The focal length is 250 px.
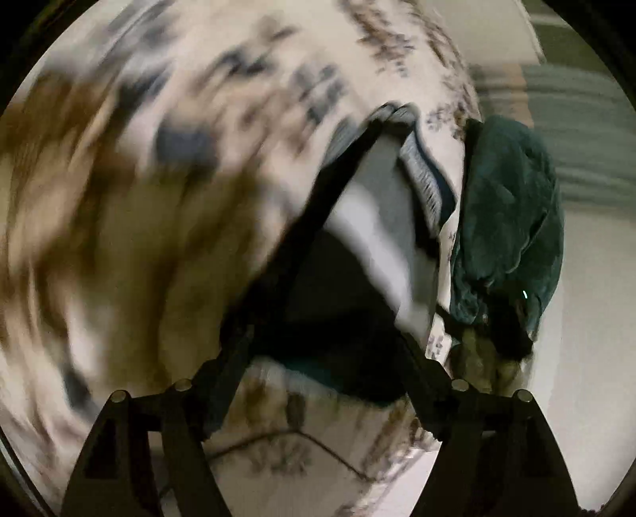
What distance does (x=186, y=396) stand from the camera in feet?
0.215

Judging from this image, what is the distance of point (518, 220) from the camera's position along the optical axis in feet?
1.585

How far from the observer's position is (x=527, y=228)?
1.582 feet

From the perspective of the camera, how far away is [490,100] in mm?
822

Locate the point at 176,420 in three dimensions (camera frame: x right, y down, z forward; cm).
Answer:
(-4.2, 4.5, 5.4)

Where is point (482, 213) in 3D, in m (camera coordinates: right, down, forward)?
(0.420, -0.143, 0.513)

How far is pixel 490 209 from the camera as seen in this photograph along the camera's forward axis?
506mm

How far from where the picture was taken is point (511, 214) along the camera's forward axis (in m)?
0.483

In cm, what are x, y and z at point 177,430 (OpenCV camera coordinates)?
(-4.0, 4.6, 5.0)

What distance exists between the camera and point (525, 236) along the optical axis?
1.597 ft

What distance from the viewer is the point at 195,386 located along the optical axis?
7.1 cm

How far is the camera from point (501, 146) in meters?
0.493
